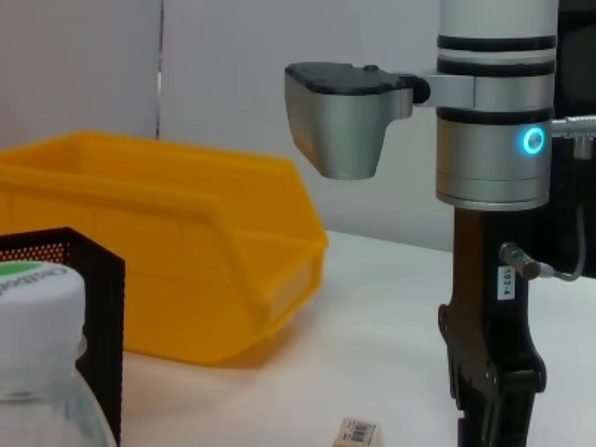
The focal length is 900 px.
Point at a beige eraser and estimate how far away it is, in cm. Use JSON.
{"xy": [357, 438], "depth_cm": 49.1}
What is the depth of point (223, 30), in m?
0.952
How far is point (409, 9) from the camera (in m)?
0.894
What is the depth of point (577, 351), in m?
0.664
